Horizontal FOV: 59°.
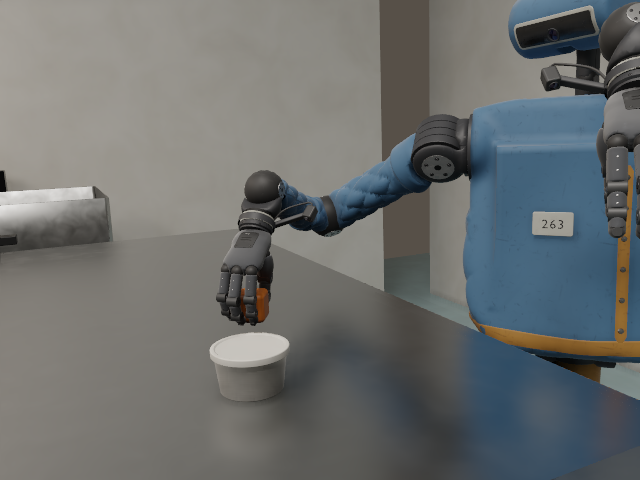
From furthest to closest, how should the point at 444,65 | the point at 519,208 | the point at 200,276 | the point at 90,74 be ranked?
the point at 444,65
the point at 90,74
the point at 200,276
the point at 519,208

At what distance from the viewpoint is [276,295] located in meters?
1.203

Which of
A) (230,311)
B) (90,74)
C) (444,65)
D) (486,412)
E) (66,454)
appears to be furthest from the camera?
(444,65)

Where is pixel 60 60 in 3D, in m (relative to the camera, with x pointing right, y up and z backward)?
(-1.356, 0.938, -2.949)

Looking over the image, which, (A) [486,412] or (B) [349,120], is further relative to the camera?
(B) [349,120]

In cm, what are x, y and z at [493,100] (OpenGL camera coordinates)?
(115.1, 92.5, -374.3)

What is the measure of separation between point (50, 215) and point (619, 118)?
205.4 cm

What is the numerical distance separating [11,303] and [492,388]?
39.94 inches

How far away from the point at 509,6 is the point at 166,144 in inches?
89.65

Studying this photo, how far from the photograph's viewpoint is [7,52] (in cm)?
284.4

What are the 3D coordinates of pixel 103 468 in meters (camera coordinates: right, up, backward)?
(-0.222, -0.234, -0.578)

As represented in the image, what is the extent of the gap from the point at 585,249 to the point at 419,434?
502 mm

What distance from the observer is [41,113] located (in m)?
2.947

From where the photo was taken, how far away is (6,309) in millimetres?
1171

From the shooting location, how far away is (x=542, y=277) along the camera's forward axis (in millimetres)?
973

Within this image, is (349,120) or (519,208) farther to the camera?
(349,120)

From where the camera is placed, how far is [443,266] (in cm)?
443.1

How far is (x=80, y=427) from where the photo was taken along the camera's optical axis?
0.665 m

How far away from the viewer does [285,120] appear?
11.556ft

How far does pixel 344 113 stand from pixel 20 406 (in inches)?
125.49

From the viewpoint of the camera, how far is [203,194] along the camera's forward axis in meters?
3.370

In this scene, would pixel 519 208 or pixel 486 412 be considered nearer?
pixel 486 412

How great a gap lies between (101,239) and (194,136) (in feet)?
4.058
